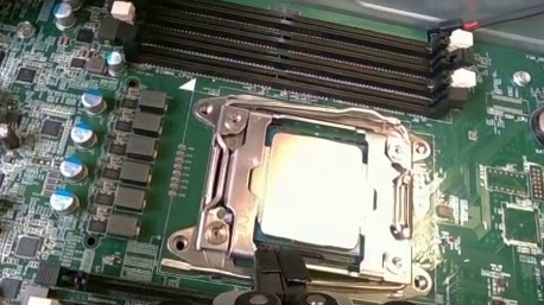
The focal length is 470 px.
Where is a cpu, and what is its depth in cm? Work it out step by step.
Pixel: (318, 189)
Endpoints: (301, 242), (322, 138)
Size in the image = √((322 − 301)² + (242 − 138)²) = 106 px
Actual size ≈ 4.3 cm
Distance from the camera = focal length × actual size / size in the image = 470 × 4.3 / 106 = 19.1 cm
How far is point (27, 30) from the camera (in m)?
0.198
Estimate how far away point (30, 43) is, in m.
0.197
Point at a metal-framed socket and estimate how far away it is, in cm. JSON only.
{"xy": [217, 201], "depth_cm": 17.7}
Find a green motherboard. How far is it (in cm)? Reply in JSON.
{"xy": [525, 201], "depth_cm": 19.9}
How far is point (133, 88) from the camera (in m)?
0.195
